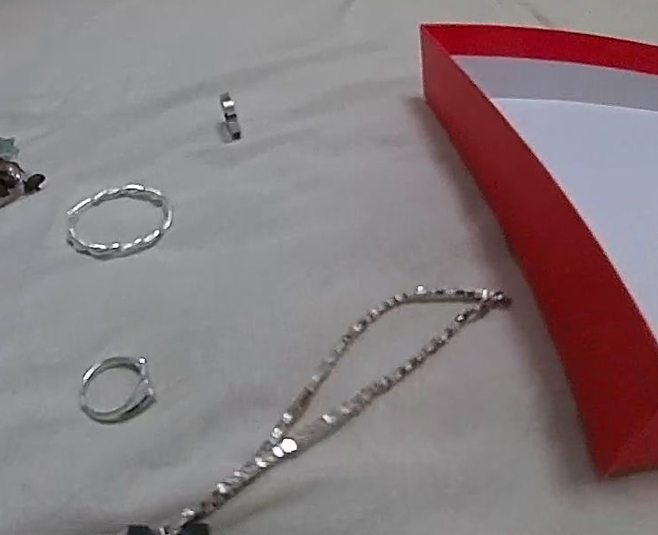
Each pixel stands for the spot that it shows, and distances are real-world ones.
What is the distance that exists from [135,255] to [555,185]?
12.9 centimetres

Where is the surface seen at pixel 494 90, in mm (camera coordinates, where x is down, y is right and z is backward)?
(-88, 84, -253)

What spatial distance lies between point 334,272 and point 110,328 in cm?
6.7

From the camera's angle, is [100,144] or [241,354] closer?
[241,354]

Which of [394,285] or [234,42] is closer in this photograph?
[394,285]

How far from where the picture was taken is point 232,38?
351 mm

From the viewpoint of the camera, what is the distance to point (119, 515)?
105 mm

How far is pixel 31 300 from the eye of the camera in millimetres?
160

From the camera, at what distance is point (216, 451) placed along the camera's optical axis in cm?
11.8

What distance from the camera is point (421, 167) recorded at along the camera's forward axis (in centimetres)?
21.1

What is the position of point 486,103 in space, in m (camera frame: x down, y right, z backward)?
(-0.054, 0.053, -0.170)

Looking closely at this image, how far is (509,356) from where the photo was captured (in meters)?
0.140

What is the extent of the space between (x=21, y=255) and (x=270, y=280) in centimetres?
9.5

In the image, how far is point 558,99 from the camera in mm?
256

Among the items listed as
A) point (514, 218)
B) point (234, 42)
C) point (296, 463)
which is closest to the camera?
point (296, 463)

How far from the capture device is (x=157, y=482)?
11.2 centimetres

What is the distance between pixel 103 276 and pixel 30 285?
1.05 inches
